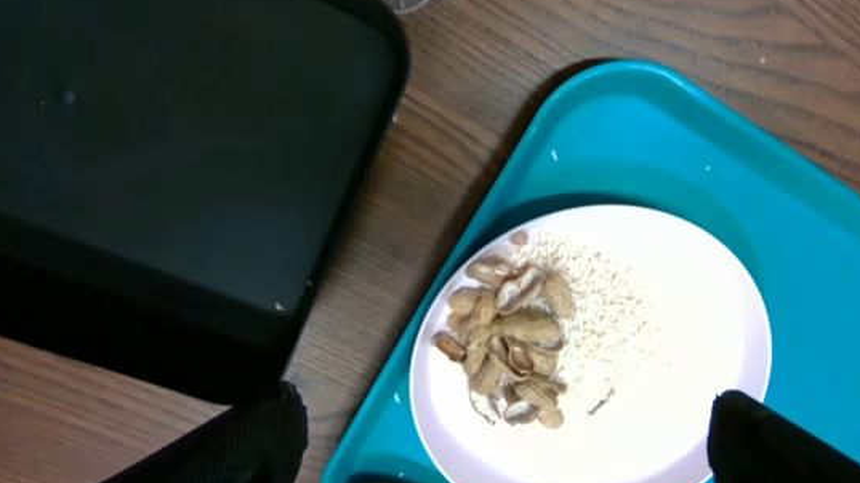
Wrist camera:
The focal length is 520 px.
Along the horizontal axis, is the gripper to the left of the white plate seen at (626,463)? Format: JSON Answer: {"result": true}
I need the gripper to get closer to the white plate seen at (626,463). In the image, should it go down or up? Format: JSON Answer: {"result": "down"}
